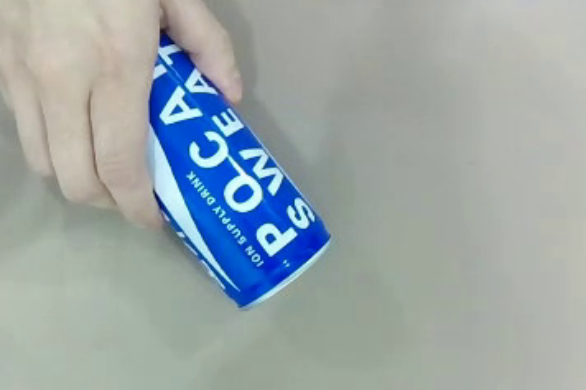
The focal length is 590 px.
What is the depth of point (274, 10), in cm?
27.1
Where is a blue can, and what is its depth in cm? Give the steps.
Position in the image: (236, 209)
Opposite edges: (163, 209), (254, 135)
Span in pixels = sqrt((254 - 163)^2 + (209 - 135)^2) = 117 px
Real span: about 4.7 cm
Depth = focal length * real span / span in pixels = 590 * 4.7 / 117 = 23.7 cm
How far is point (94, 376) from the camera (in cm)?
28.2
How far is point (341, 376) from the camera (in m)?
0.286
